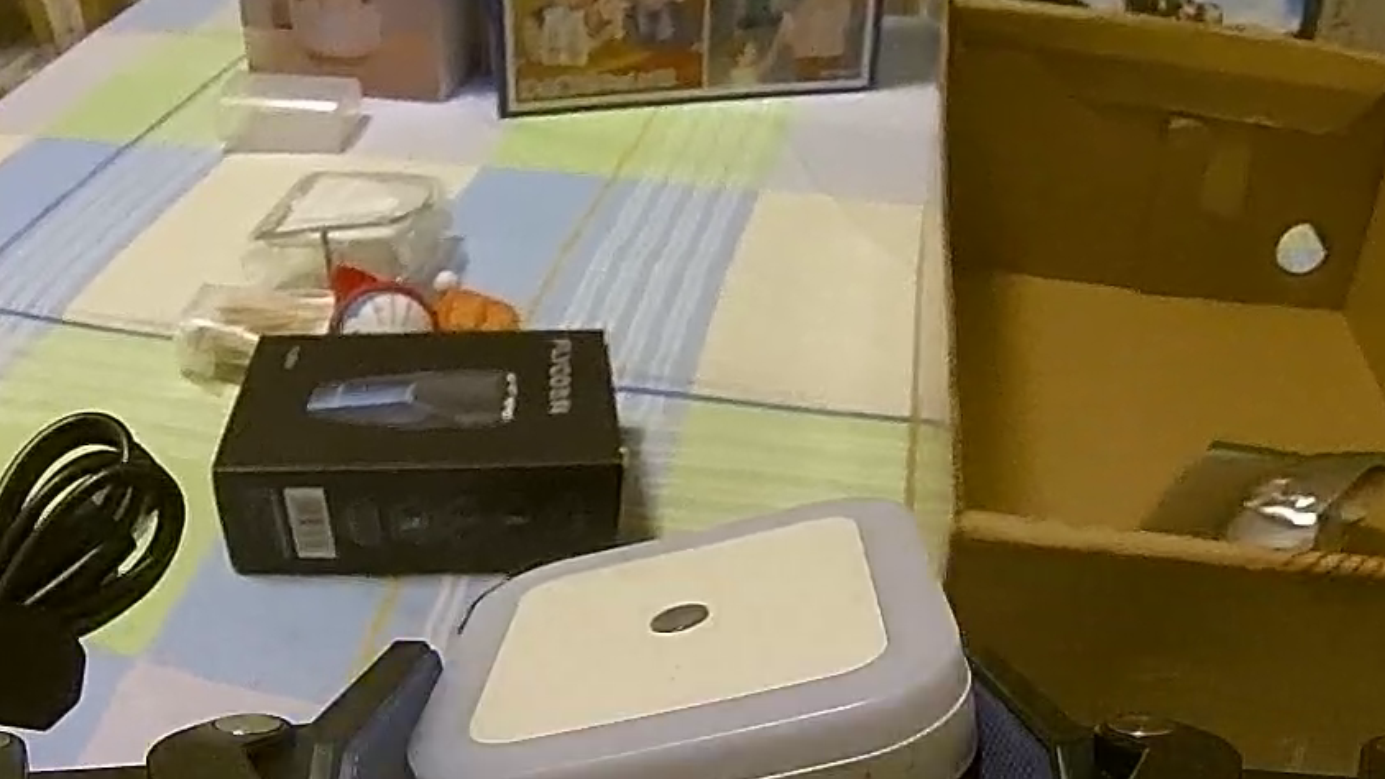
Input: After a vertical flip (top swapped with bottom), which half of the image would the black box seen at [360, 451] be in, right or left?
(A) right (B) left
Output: (B)
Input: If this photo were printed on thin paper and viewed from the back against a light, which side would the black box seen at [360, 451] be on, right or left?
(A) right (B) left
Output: (A)
